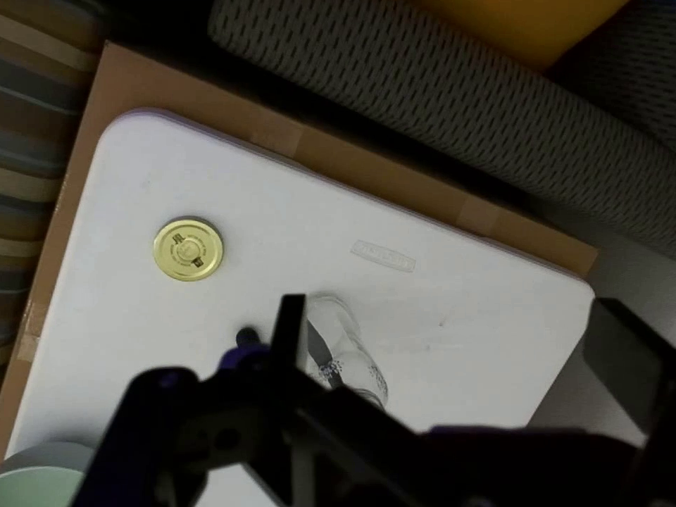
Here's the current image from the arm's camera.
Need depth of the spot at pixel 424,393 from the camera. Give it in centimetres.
65.2 centimeters
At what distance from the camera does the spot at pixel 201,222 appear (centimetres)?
50.8 centimeters
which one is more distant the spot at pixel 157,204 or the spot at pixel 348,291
The spot at pixel 348,291
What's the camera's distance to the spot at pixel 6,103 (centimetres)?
49.0 centimeters
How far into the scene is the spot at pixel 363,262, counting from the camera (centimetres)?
56.6 centimeters
